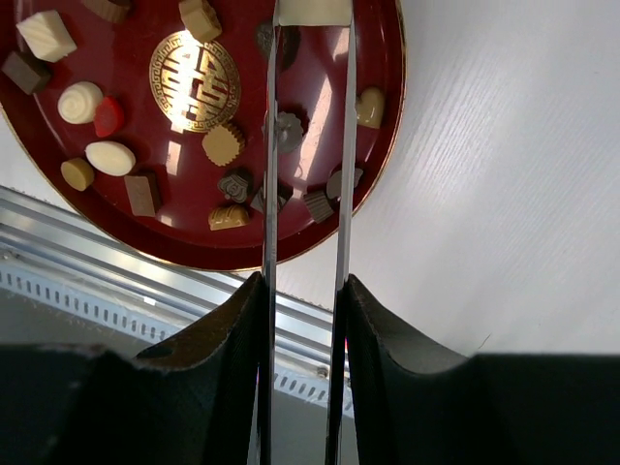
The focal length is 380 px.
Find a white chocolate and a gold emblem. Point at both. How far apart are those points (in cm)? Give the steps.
White chocolate: at (44, 31), depth ~ 26.3 cm
Gold emblem: at (195, 75), depth ~ 27.4 cm
Gap across the image ~ 10.6 cm
Depth gap = 27.4 - 26.3 = 1.1 cm
Total distance = sqrt(gap across the image**2 + depth gap**2) = sqrt(10.6**2 + 1.1**2) = 10.7 cm
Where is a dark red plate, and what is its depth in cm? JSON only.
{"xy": [112, 55], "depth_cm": 27.7}
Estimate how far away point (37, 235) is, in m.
0.38
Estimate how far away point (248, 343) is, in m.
0.08
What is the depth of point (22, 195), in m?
0.36
